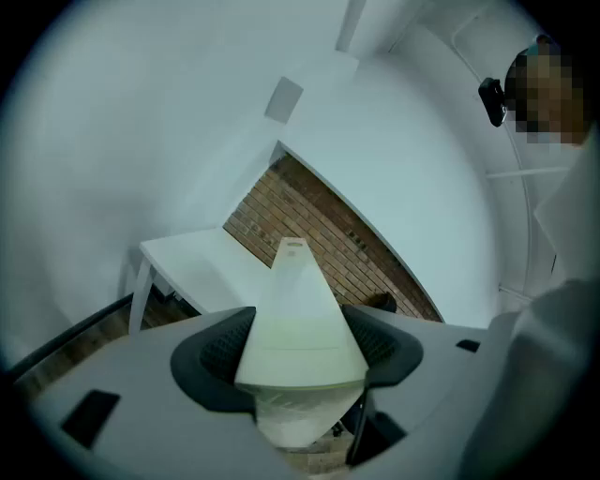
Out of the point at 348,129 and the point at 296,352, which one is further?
the point at 348,129

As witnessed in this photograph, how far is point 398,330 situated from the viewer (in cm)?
6.2

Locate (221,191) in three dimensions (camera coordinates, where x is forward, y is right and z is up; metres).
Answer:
(0.715, -0.442, 0.265)

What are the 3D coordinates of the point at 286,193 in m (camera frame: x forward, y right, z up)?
(0.985, -0.101, 0.325)

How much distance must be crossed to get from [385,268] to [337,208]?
0.683 metres

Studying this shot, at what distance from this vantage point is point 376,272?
111.8 cm

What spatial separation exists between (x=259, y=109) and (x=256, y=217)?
0.675m

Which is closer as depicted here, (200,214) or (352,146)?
(200,214)

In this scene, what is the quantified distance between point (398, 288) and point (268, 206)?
4.540ft

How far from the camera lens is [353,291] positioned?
3.679ft

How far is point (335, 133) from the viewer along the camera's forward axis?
744 millimetres

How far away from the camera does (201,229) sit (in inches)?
30.25

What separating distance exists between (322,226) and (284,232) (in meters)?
0.286

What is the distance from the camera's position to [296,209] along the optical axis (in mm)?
1004

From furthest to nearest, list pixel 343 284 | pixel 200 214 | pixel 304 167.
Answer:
pixel 343 284, pixel 304 167, pixel 200 214

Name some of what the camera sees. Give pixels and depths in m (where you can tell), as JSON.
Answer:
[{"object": "box", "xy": [301, 308]}, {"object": "table", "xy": [187, 259], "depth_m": 0.480}]

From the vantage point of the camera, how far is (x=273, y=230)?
1.011 meters

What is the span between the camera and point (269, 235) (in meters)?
1.013
